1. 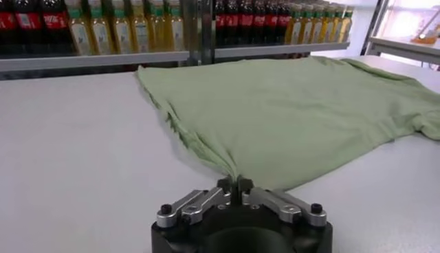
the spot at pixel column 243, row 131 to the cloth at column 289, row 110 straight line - 10 centimetres
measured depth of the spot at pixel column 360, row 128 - 32 centimetres
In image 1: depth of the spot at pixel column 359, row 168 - 26 centimetres
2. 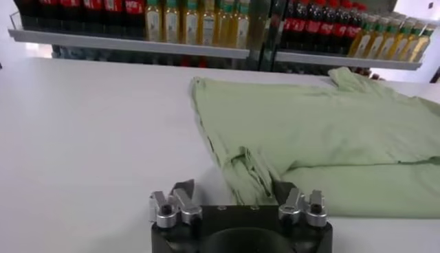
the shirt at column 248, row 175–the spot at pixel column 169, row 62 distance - 99 centimetres
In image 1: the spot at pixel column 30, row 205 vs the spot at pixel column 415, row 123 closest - the spot at pixel column 30, row 205
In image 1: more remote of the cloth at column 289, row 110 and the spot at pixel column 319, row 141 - the cloth at column 289, row 110
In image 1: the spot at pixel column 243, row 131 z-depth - 30 centimetres
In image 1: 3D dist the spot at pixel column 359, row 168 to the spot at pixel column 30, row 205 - 33 centimetres
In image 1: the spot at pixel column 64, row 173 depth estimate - 23 centimetres
